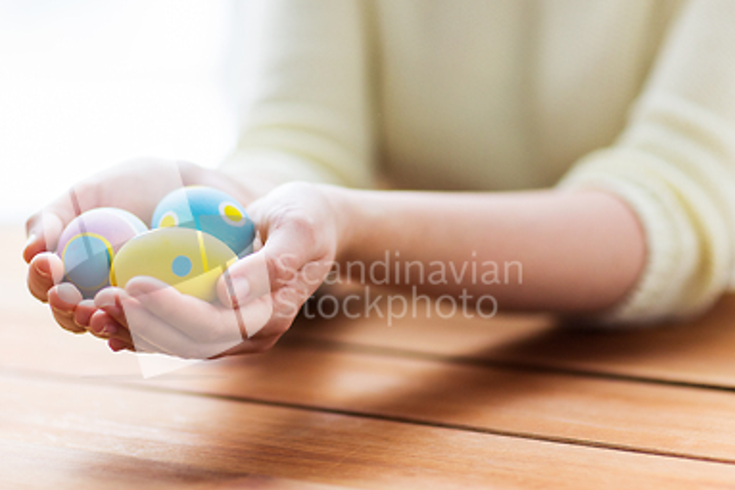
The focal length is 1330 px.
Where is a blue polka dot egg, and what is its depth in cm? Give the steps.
Location: (208, 216)
Endpoints: (162, 200), (254, 233)
Span in the image = sqrt((254 - 162)^2 + (233 - 200)^2) = 98 px
True span ≈ 4.8 cm
Distance = focal length * true span / span in the image = 1330 * 4.8 / 98 = 65.1 cm
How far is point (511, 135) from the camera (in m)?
0.95
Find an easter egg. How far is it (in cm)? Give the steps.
Location: (175, 260)
Endpoints: (114, 258), (233, 262)
Span in the image = sqrt((233 - 114)^2 + (262 - 258)^2) = 119 px
True span ≈ 5.6 cm
Distance = focal length * true span / span in the image = 1330 * 5.6 / 119 = 62.6 cm
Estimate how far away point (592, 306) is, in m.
0.81
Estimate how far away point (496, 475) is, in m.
0.60
